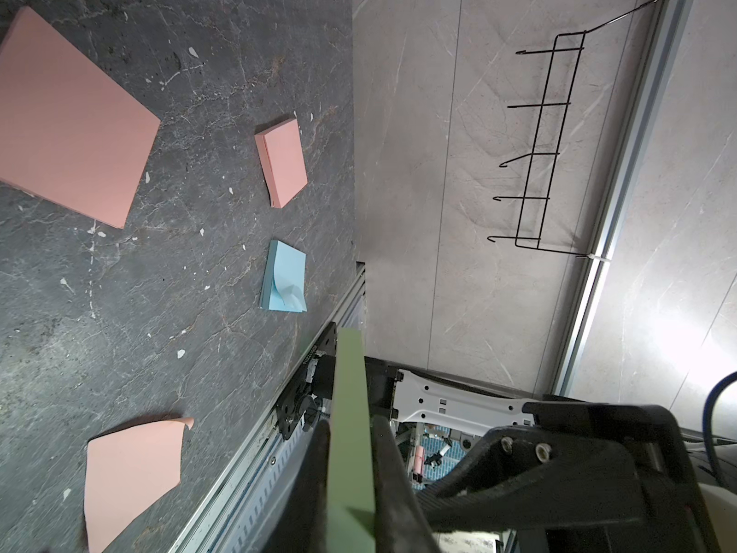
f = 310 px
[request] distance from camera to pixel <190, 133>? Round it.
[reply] 9 in
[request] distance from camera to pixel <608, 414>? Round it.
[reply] 5 in
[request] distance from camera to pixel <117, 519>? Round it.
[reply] 8 in
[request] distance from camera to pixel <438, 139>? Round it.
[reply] 24 in
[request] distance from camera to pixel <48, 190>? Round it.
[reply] 6 in
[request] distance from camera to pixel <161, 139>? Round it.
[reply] 8 in
